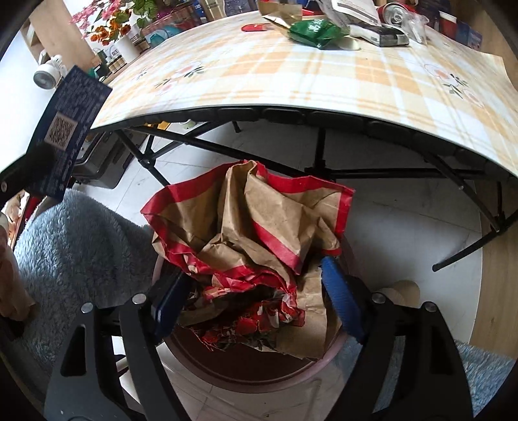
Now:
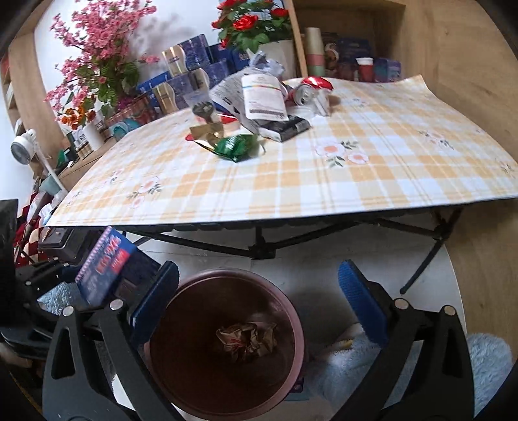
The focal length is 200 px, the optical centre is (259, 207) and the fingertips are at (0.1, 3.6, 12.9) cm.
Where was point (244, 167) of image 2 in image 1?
[335, 56]
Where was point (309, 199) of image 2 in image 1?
[440, 118]
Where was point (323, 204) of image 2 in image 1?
[459, 132]
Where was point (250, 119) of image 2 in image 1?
[339, 12]
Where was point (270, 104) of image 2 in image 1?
[361, 5]
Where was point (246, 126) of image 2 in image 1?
[331, 19]
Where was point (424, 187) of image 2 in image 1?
out of view
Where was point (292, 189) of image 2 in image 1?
[414, 97]
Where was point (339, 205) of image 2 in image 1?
[476, 142]
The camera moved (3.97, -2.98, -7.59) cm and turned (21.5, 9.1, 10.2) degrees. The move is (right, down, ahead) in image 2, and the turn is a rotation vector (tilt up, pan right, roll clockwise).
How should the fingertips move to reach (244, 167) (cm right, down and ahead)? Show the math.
Same point in image 1: (335, 56)
Lens distortion: too large to triangulate
Depth: about 24.2 cm
Right of the camera = (x - centre x) * depth / focal length = (244 - 259) * 24.2 / 200 = -1.8 cm
Down from the camera = (y - centre y) * depth / focal length = (167 - 207) * 24.2 / 200 = -4.8 cm
Offset = (right, down, depth) - fingertips = (-1.8, -4.8, 24.2) - (0.1, 3.6, 12.9) = (-1.9, -8.4, 11.3) cm
Between the fingers? no
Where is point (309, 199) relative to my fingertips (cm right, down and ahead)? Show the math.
Same point in image 1: (440, 118)
Lens distortion: too large to triangulate
Depth: about 18.0 cm
Right of the camera = (x - centre x) * depth / focal length = (309 - 259) * 18.0 / 200 = 4.5 cm
Down from the camera = (y - centre y) * depth / focal length = (199 - 207) * 18.0 / 200 = -0.7 cm
Offset = (right, down, depth) - fingertips = (4.5, -0.7, 18.0) - (0.1, 3.6, 12.9) = (4.4, -4.3, 5.1) cm
Between the fingers? no
